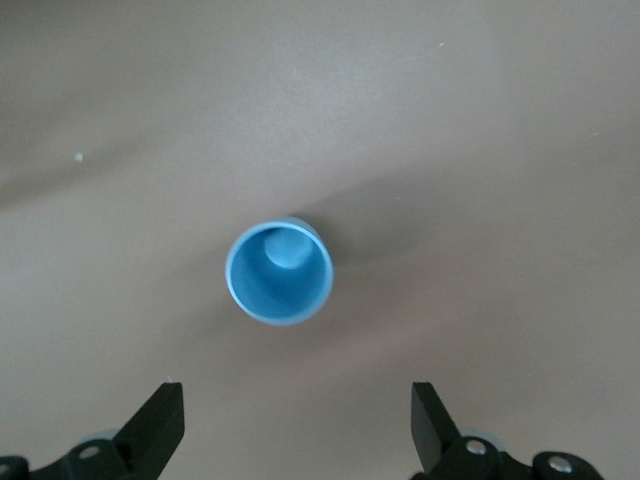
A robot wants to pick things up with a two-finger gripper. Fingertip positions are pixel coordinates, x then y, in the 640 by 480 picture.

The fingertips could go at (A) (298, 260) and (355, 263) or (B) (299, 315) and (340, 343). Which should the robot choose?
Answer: A

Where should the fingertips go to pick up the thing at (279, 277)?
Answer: [[240, 225], [336, 272]]

